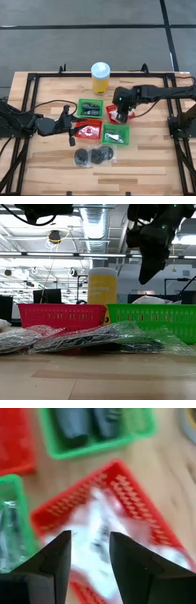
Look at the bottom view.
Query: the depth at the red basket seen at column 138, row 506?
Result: 19.1 cm
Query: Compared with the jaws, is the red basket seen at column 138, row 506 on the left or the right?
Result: right
